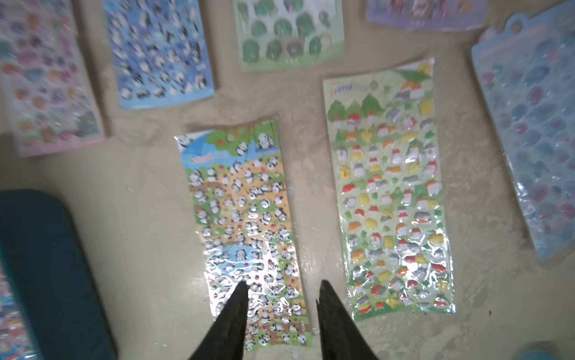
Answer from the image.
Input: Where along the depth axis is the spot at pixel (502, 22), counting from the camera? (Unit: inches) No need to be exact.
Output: 7
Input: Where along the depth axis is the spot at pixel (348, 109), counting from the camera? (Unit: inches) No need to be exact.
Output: 8
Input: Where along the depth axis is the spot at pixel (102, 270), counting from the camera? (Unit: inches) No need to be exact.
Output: 9
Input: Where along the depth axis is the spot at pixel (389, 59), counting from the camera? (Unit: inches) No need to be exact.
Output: 8
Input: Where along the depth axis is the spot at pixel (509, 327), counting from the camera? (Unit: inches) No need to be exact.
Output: 9
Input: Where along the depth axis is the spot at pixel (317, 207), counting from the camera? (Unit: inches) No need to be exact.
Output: 8
